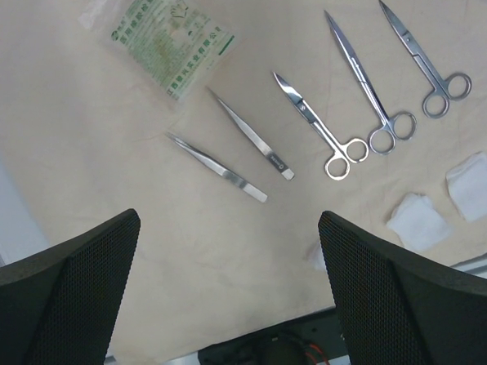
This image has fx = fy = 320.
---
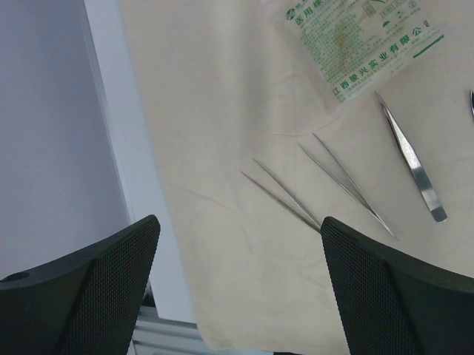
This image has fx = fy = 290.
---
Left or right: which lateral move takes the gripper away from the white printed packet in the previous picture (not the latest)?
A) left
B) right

B)

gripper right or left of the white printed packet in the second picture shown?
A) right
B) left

B)

